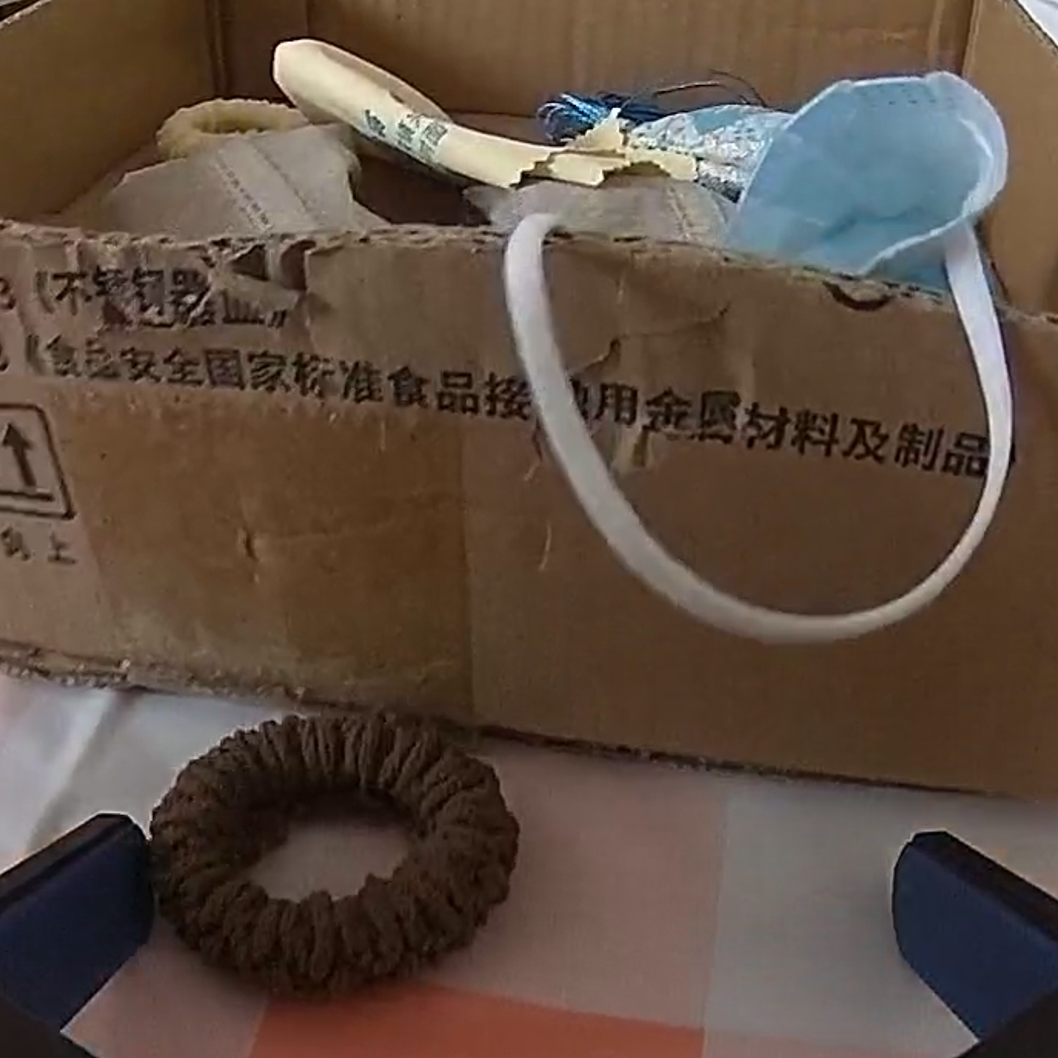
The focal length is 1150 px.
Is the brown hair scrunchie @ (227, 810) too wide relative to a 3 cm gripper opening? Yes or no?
Yes.
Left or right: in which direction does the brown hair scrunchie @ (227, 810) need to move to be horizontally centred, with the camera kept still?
right
